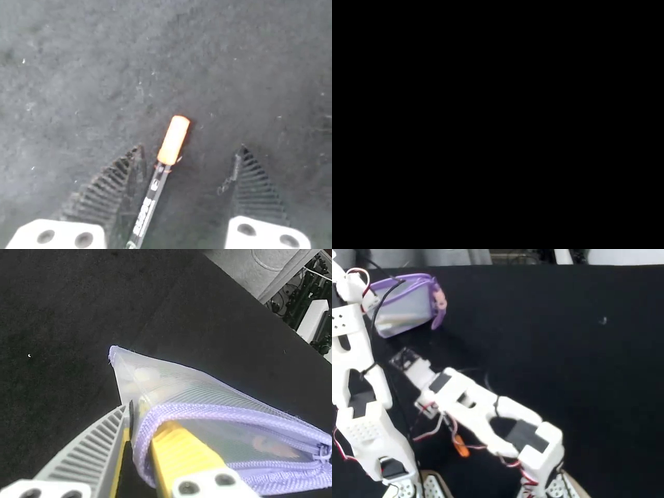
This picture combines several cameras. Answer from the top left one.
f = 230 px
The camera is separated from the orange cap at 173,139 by 13.4 cm.
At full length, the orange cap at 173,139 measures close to 2.9 cm.
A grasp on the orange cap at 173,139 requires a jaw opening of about 1.1 cm.
